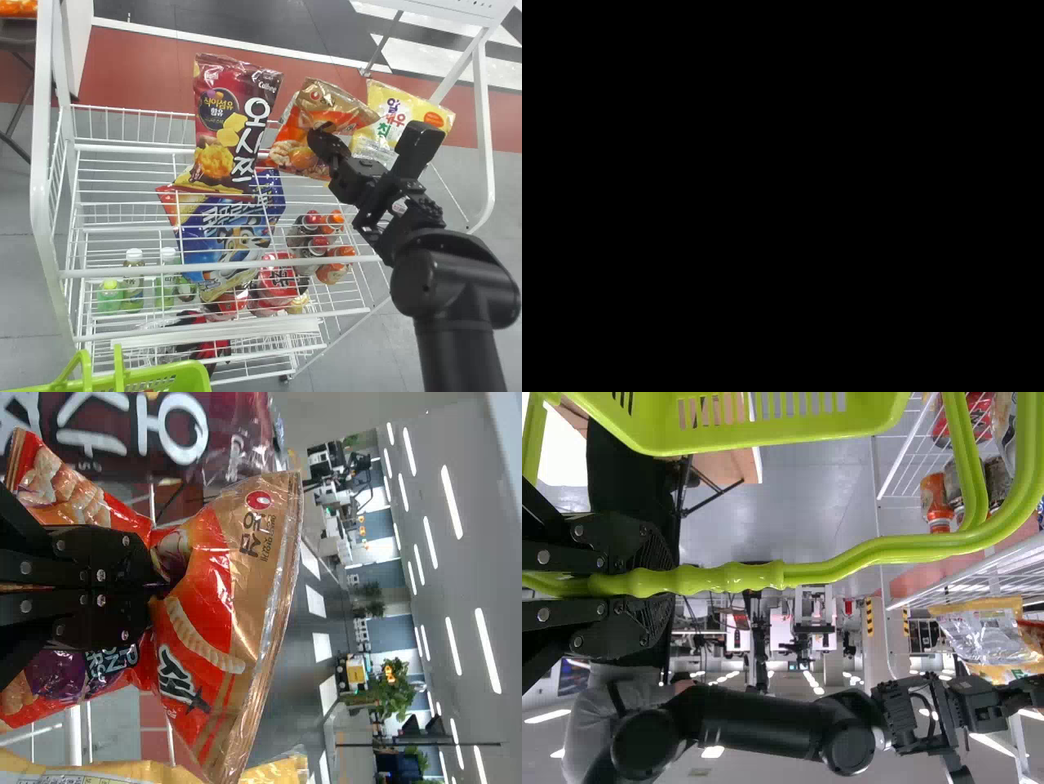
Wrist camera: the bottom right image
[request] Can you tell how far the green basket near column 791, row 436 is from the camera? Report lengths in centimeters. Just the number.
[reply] 33.7
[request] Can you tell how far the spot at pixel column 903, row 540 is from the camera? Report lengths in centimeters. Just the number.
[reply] 17.9
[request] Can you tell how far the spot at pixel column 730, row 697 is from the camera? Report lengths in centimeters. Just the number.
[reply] 44.1
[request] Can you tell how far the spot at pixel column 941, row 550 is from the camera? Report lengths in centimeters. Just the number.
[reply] 17.7
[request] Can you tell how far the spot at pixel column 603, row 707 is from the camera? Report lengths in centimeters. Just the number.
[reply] 112.4
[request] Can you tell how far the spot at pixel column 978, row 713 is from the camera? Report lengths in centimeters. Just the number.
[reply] 42.4
